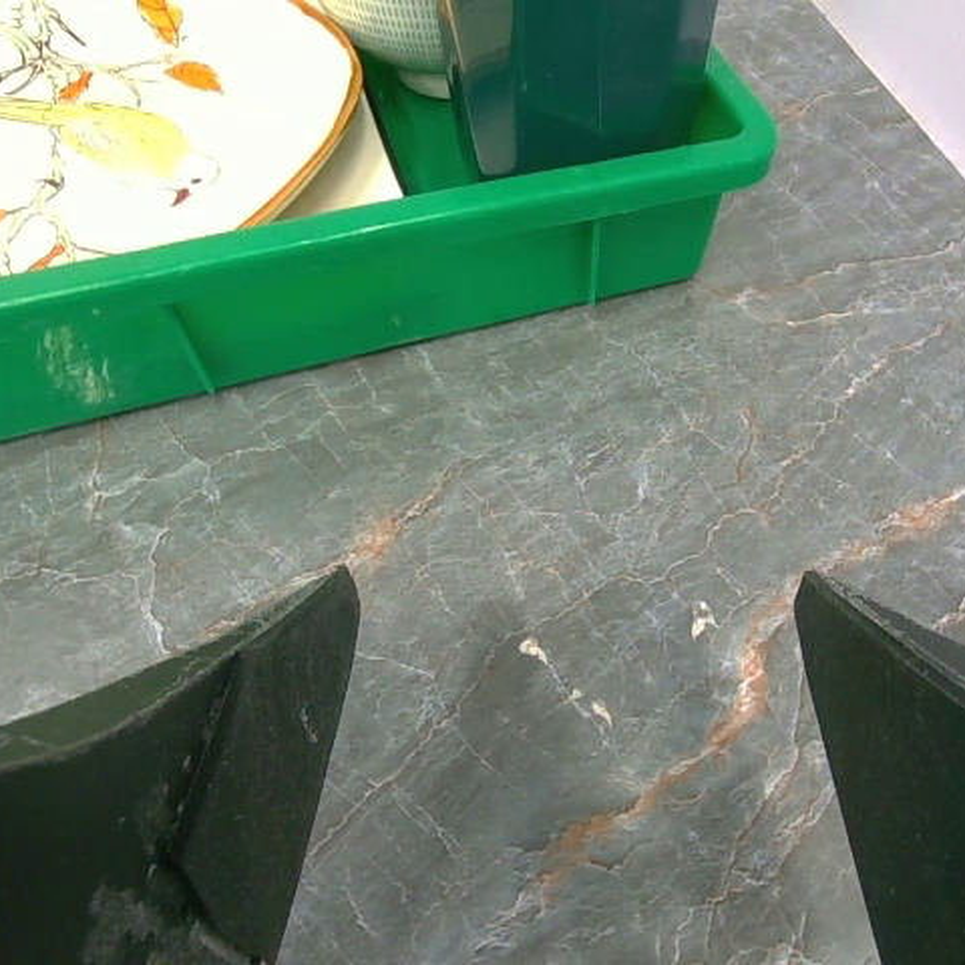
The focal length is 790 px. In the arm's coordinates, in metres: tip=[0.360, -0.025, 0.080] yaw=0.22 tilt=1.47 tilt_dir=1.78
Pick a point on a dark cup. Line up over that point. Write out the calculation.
Dark cup: at (561, 81)
Going straight down, the gripper lands at: (571, 708)
Gap right in the image ~ -0.004 m
Gap up in the image ~ 0.150 m
Image right, in the arm's axes = (cos(yaw), sin(yaw)) = (cos(0.22), sin(0.22)) = (0.976, 0.218)
Image up, in the arm's axes = (-sin(yaw), cos(yaw)) = (-0.218, 0.976)
Move = gap right * image right + gap up * image up = -0.004 * (0.976, 0.218) + 0.150 * (-0.218, 0.976) = (-0.037, 0.146) m
Goal = tip + move = (0.360, -0.025) + (-0.037, 0.146) = (0.323, 0.121) m
Length of the move = sqrt((-0.037)**2 + 0.146**2) = 0.151 m
Already lined up (within 0.02 m)? 0.151 >= 0.02, so no
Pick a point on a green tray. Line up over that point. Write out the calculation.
Green tray: at (75, 342)
Going straight down, the gripper lands at: (571, 708)
Gap right in the image ~ -0.135 m
Gap up in the image ~ 0.084 m
Image right, in the arm's axes = (cos(yaw), sin(yaw)) = (cos(0.22), sin(0.22)) = (0.976, 0.218)
Image up, in the arm's axes = (-sin(yaw), cos(yaw)) = (-0.218, 0.976)
Move = gap right * image right + gap up * image up = -0.135 * (0.976, 0.218) + 0.084 * (-0.218, 0.976) = (-0.150, 0.053) m
Goal = tip + move = (0.360, -0.025) + (-0.150, 0.053) = (0.210, 0.028) m
Length of the move = sqrt((-0.150)**2 + 0.053**2) = 0.159 m
Already lined up (within 0.02 m)? 0.159 >= 0.02, so no
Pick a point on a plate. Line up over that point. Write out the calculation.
Plate: at (119, 125)
Going straight down, the gripper lands at: (571, 708)
Gap right in the image ~ -0.167 m
Gap up in the image ~ 0.205 m
Image right, in the arm's axes = (cos(yaw), sin(yaw)) = (cos(0.22), sin(0.22)) = (0.976, 0.218)
Image up, in the arm's axes = (-sin(yaw), cos(yaw)) = (-0.218, 0.976)
Move = gap right * image right + gap up * image up = -0.167 * (0.976, 0.218) + 0.205 * (-0.218, 0.976) = (-0.208, 0.164) m
Goal = tip + move = (0.360, -0.025) + (-0.208, 0.164) = (0.152, 0.139) m
Length of the move = sqrt((-0.208)**2 + 0.164**2) = 0.265 m
Already lined up (within 0.02 m)? 0.265 >= 0.02, so no
